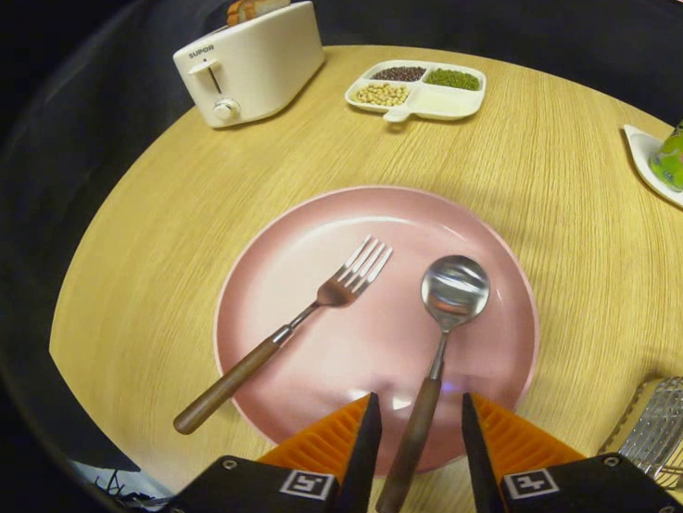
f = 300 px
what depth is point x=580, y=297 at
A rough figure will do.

Maybe 17 cm.

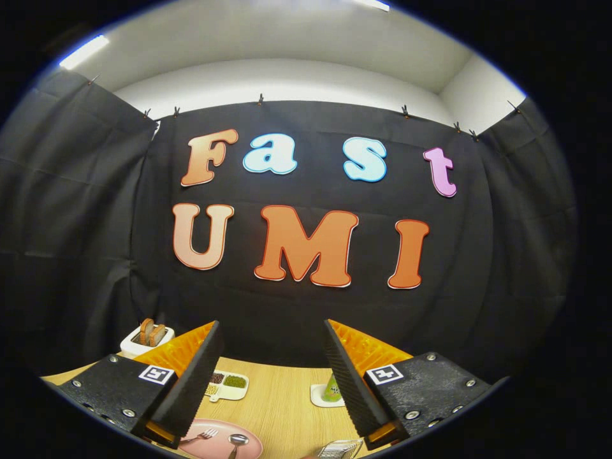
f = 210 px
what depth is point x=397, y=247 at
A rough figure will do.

Maybe 74 cm.

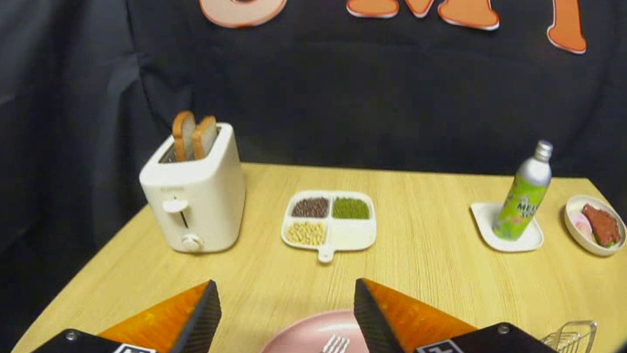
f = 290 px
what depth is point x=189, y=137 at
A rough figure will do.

Maybe 40 cm.

